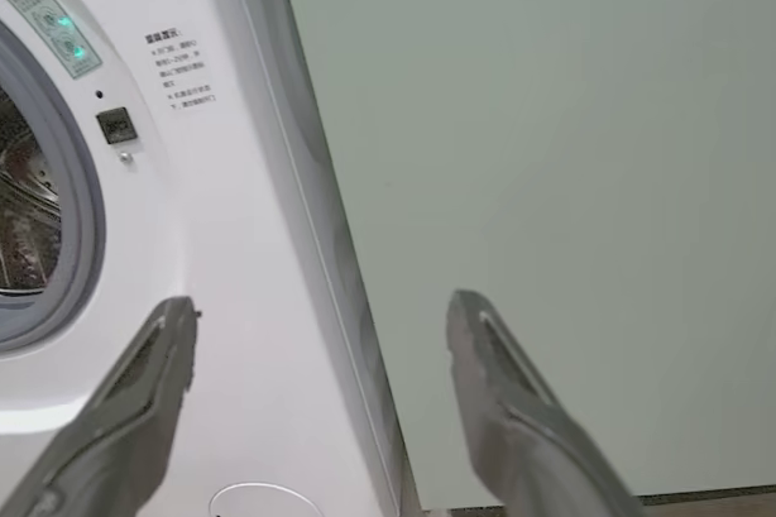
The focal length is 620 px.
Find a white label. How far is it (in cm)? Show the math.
Position in the image: (173, 46)
Endpoints: (169, 28), (192, 108)
Apparent span = √((192 − 169)² + (108 − 28)²) = 83 px
Actual span ≈ 4.9 cm
Depth = focal length × actual span / apparent span = 620 × 4.9 / 83 = 36.6 cm
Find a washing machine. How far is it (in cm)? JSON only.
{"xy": [33, 75], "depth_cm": 40.4}
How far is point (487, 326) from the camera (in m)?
0.096
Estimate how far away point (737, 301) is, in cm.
42.0
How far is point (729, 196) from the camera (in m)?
0.384
